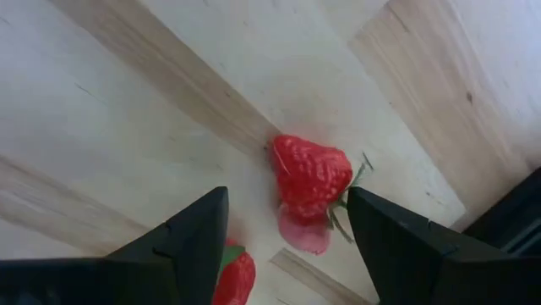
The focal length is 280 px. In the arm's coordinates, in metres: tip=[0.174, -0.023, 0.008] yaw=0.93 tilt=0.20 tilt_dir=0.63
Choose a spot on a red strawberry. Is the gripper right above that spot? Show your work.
Red strawberry: at (311, 174)
Spot straight below the gripper: (296, 199)
Error right in the picture: about 0.005 m
Error up in the picture: about 0.011 m
Picture right, in the arm's axes = (cos(yaw), sin(yaw)) = (cos(0.93), sin(0.93)) = (0.598, 0.802)
Picture up, in the arm's axes = (-sin(yaw), cos(yaw)) = (-0.802, 0.598)
Move = error right * picture right + error up * picture up = 0.005 * (0.598, 0.802) + 0.011 * (-0.802, 0.598) = (-0.006, 0.011) m
New position = tip + move = (0.174, -0.023) + (-0.006, 0.011) = (0.168, -0.012) m
Length of the move = sqrt((-0.006)^2 + 0.011^2) = 0.013 m
Lined up (within 0.02 m)? 0.013 < 0.02, so yes
